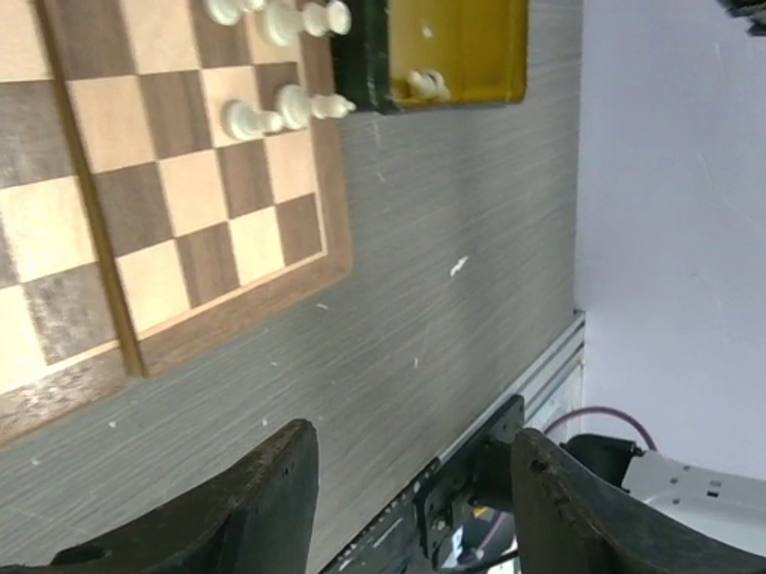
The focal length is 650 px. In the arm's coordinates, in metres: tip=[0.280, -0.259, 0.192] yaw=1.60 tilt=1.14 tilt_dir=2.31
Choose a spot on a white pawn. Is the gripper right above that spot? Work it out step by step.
White pawn: at (326, 18)
Going straight down, the gripper lands at: (45, 353)
Offset right in the picture ≈ 0.111 m
Offset up in the picture ≈ 0.125 m
Picture right, in the arm's axes = (cos(yaw), sin(yaw)) = (cos(1.60), sin(1.60)) = (-0.029, 1.000)
Picture up, in the arm's axes = (-sin(yaw), cos(yaw)) = (-1.000, -0.029)
Move = offset right * picture right + offset up * picture up = 0.111 * (-0.029, 1.000) + 0.125 * (-1.000, -0.029) = (-0.128, 0.107) m
Goal = tip + move = (0.280, -0.259) + (-0.128, 0.107) = (0.152, -0.152) m
Distance to move = sqrt((-0.128)^2 + 0.107^2) = 0.167 m
Lined up (within 0.02 m)? 0.167 >= 0.02, so no
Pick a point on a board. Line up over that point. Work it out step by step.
Board: at (221, 211)
Going straight down, the gripper lands at: (45, 353)
Offset right in the picture ≈ 0.080 m
Offset up in the picture ≈ 0.047 m
Picture right, in the arm's axes = (cos(yaw), sin(yaw)) = (cos(1.60), sin(1.60)) = (-0.029, 1.000)
Picture up, in the arm's axes = (-sin(yaw), cos(yaw)) = (-1.000, -0.029)
Move = offset right * picture right + offset up * picture up = 0.080 * (-0.029, 1.000) + 0.047 * (-1.000, -0.029) = (-0.049, 0.079) m
Goal = tip + move = (0.280, -0.259) + (-0.049, 0.079) = (0.231, -0.180) m
Distance to move = sqrt((-0.049)^2 + 0.079^2) = 0.093 m
Already lined up (within 0.02 m)? 0.093 >= 0.02, so no
